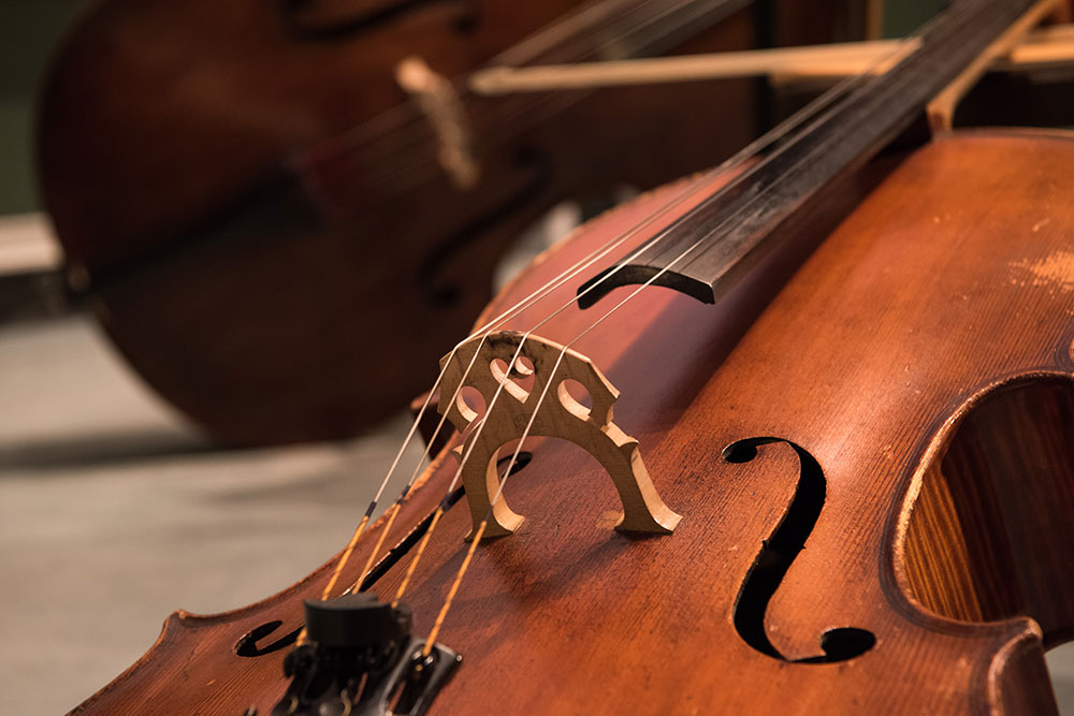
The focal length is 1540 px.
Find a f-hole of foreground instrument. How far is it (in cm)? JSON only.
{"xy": [783, 558], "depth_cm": 64.1}
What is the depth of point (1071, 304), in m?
0.760
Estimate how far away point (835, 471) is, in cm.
66.9
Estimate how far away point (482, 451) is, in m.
0.666
